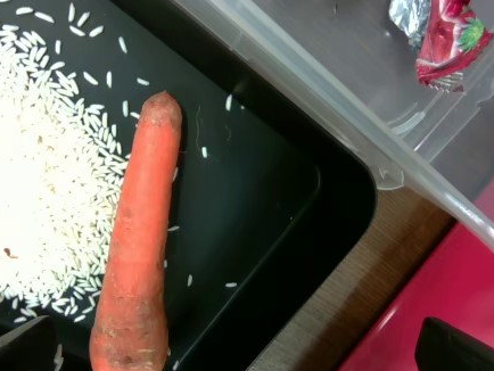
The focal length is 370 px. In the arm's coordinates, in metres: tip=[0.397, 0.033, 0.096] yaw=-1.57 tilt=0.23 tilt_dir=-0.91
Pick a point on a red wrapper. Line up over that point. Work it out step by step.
Red wrapper: pixel (459, 38)
Spot straight below the gripper: (204, 209)
Error right in the picture ≈ 0.108 m
Error up in the picture ≈ 0.082 m
Picture right, in the arm's axes = (cos(yaw), sin(yaw)) = (cos(-1.57), sin(-1.57)) = (0.001, -1.000)
Picture up, in the arm's axes = (-sin(yaw), cos(yaw)) = (1.000, 0.001)
Move = error right × picture right + error up × picture up = 0.108 × (0.001, -1.000) + 0.082 × (1.000, 0.001) = (0.082, -0.108) m
New position = tip + move = (0.397, 0.033) + (0.082, -0.108) = (0.479, -0.075) m
Length of the move = √(0.082² + (-0.108)²) = 0.136 m
Lined up to begin with (within 0.02 m)? 0.136 ≥ 0.02, so no
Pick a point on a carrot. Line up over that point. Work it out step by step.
Carrot: pixel (128, 347)
Spot straight below the gripper: (204, 209)
Error right in the picture ≈ -0.039 m
Error up in the picture ≈ -0.055 m
Picture right, in the arm's axes = (cos(yaw), sin(yaw)) = (cos(-1.57), sin(-1.57)) = (0.001, -1.000)
Picture up, in the arm's axes = (-sin(yaw), cos(yaw)) = (1.000, 0.001)
Move = error right × picture right + error up × picture up = -0.039 × (0.001, -1.000) + (-0.055) × (1.000, 0.001) = (-0.055, 0.039) m
New position = tip + move = (0.397, 0.033) + (-0.055, 0.039) = (0.342, 0.072) m
Length of the move = √((-0.055)² + 0.039²) = 0.067 m
Lined up to begin with (within 0.02 m)? 0.067 ≥ 0.02, so no
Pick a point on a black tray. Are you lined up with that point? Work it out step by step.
Black tray: pixel (274, 200)
Spot straight below the gripper: (204, 209)
Error right in the picture ≈ 0.038 m
Error up in the picture ≈ 0.003 m
Picture right, in the arm's axes = (cos(yaw), sin(yaw)) = (cos(-1.57), sin(-1.57)) = (0.001, -1.000)
Picture up, in the arm's axes = (-sin(yaw), cos(yaw)) = (1.000, 0.001)
Move = error right × picture right + error up × picture up = 0.038 × (0.001, -1.000) + 0.003 × (1.000, 0.001) = (0.003, -0.038) m
New position = tip + move = (0.397, 0.033) + (0.003, -0.038) = (0.400, -0.005) m
Length of the move = √(0.003² + (-0.038)²) = 0.038 m
Lined up (within 0.02 m)? 0.038 ≥ 0.02, so no
